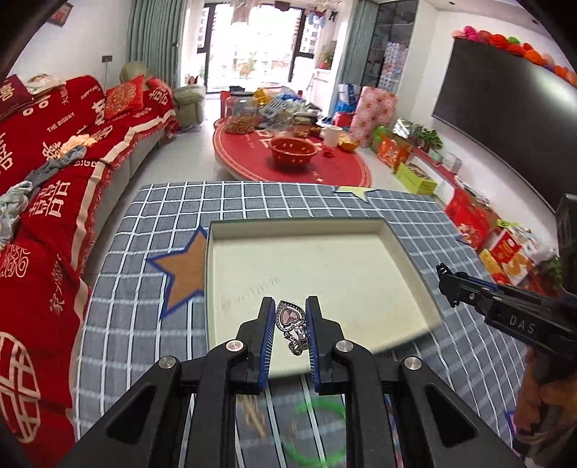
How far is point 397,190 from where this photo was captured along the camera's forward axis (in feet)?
5.80

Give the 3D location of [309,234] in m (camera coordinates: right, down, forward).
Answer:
(0.029, -0.018, 0.354)

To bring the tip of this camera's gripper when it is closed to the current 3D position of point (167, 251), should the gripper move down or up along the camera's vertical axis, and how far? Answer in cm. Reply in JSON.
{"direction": "up", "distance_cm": 2.7}

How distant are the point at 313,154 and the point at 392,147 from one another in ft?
5.82

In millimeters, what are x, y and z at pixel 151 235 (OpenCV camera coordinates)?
(-226, -18, 309)

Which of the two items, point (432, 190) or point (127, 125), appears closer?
point (127, 125)

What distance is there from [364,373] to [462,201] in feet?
5.95

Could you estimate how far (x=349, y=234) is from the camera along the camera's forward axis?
373 millimetres

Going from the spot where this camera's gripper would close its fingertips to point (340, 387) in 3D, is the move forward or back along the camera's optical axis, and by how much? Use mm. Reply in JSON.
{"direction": "back", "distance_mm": 68}

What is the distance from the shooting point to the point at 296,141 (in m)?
0.81

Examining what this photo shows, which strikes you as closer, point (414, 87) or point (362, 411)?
point (362, 411)

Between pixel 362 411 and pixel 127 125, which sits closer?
pixel 362 411

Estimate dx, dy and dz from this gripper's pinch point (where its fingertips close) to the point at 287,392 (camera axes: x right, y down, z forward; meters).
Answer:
(-0.003, 0.115, 0.062)

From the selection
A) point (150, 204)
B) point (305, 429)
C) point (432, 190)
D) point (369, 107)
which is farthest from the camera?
point (369, 107)

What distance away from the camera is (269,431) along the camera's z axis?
0.526 ft

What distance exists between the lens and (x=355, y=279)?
0.31 m

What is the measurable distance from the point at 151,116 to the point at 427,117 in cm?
276.2

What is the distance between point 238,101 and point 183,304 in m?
1.11

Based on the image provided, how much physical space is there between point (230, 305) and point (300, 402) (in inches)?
5.39

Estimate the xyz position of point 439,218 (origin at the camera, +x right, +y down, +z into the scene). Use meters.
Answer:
(0.387, -0.073, 0.483)

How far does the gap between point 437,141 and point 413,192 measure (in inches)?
29.96

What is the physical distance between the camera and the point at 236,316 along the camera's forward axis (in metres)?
0.24

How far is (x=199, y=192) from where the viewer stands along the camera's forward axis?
1.323ft

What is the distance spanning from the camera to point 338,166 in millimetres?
849

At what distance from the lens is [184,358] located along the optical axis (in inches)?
7.79

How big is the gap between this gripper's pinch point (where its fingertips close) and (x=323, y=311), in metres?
0.15

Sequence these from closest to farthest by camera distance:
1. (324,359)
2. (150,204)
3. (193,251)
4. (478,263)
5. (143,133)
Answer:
(324,359) → (193,251) → (150,204) → (478,263) → (143,133)
